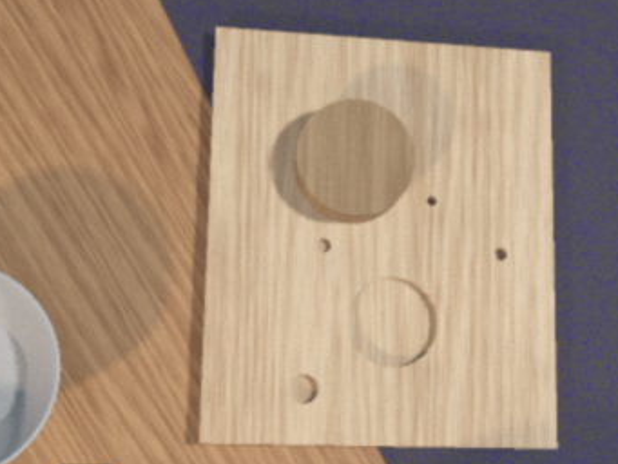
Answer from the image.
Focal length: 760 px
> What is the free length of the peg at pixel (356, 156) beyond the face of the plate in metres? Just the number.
0.016
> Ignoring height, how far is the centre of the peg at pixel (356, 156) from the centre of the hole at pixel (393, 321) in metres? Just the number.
0.075
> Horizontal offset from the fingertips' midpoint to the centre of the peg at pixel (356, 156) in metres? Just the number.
0.135
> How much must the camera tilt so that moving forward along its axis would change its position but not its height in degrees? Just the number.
76
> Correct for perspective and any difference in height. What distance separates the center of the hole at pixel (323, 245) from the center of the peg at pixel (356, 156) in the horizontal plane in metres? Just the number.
0.039
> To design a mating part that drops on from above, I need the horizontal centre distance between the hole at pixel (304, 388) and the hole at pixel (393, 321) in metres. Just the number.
0.051
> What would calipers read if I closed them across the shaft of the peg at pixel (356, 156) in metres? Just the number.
0.054
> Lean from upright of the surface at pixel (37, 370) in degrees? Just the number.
38
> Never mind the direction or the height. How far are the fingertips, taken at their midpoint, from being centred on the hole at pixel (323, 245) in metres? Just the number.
0.096
